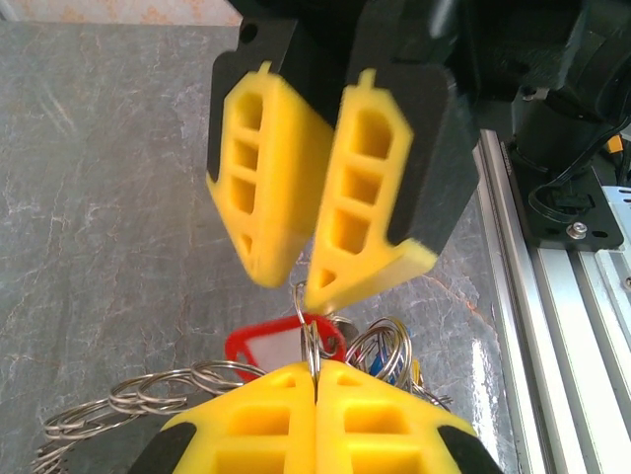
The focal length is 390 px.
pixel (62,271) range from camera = 11.9 inches
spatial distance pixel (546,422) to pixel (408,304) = 4.1 inches
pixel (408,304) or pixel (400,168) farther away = pixel (408,304)
